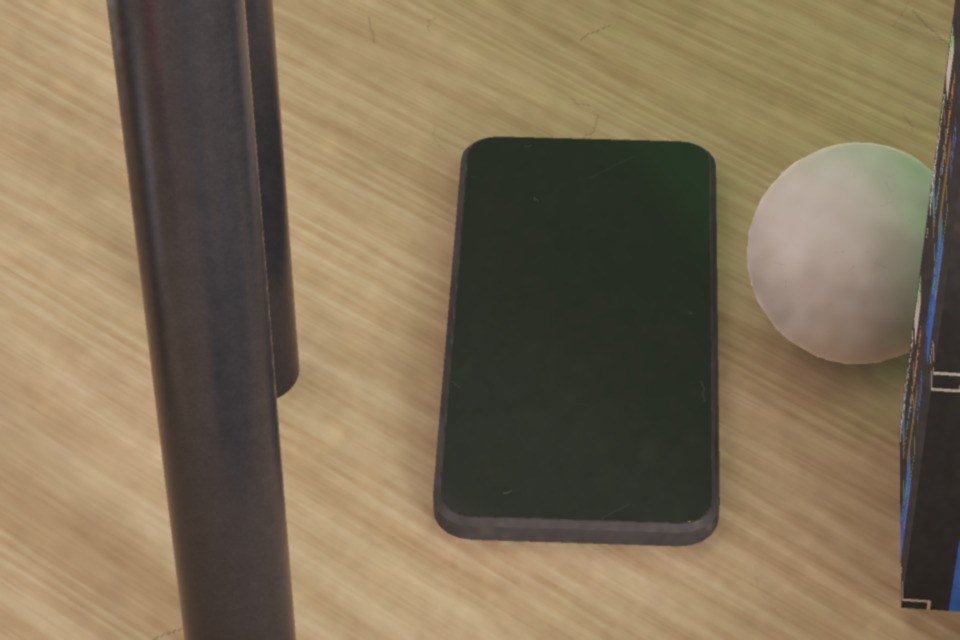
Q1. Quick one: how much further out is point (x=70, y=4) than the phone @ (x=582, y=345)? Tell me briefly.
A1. 0.118 meters more distance.

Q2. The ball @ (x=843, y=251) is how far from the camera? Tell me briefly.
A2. Maybe 0.730 meters.

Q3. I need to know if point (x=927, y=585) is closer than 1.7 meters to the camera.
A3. Yes

